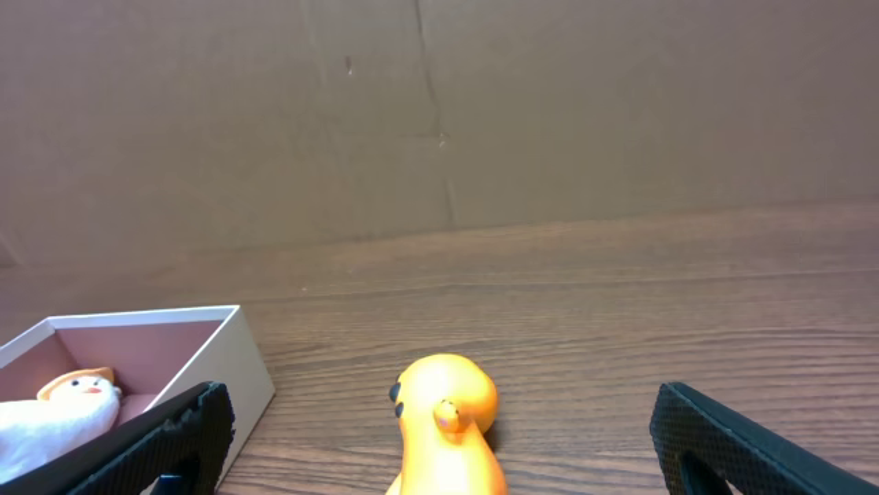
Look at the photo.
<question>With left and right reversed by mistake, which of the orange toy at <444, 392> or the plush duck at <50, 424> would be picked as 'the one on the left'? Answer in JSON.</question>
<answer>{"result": "the orange toy"}</answer>
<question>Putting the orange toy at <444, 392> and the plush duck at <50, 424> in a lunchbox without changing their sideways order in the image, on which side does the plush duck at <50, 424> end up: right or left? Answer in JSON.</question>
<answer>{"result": "left"}</answer>
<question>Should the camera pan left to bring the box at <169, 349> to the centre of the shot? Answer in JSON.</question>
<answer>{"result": "yes"}</answer>
